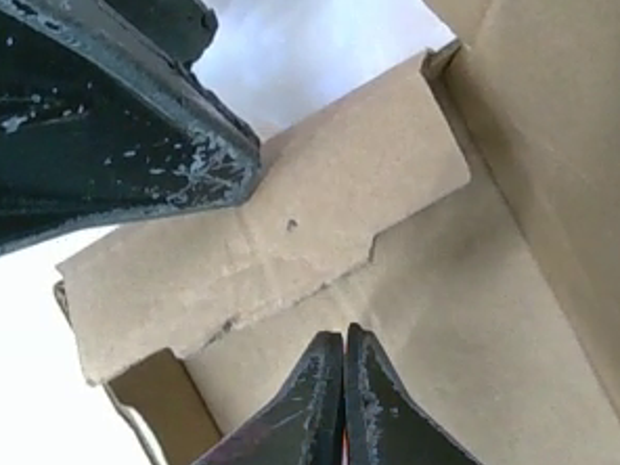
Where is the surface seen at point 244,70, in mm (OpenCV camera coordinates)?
(-14, -34, 174)

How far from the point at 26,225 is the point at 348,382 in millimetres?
53

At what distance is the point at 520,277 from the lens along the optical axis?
0.144 meters

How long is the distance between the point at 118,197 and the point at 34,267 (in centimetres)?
7.1

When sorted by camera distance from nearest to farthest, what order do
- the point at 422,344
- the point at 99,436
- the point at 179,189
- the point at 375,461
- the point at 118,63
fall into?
1. the point at 375,461
2. the point at 118,63
3. the point at 179,189
4. the point at 422,344
5. the point at 99,436

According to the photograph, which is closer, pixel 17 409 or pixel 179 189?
pixel 179 189

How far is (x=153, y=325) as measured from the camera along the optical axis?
0.488 ft

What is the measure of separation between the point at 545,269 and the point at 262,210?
5.1 cm

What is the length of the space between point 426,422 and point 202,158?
55 millimetres

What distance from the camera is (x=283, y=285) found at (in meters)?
0.143

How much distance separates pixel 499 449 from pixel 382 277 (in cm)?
3.9

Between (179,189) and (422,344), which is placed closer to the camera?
(179,189)

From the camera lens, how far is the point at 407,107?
13.8cm

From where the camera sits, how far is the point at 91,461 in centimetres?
19.3

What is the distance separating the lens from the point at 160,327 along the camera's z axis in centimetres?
14.9

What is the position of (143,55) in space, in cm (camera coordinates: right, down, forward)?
(-2.3, -2.4, 11.4)

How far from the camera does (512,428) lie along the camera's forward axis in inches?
5.92

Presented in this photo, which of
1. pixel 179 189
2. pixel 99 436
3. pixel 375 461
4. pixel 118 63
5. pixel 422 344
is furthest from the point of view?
pixel 99 436

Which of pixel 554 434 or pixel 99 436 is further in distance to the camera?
pixel 99 436

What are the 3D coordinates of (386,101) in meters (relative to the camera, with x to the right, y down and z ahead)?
(0.013, -0.022, 0.139)

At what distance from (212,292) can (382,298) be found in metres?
0.032

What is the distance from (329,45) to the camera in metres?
0.169

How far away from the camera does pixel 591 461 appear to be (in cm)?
14.7
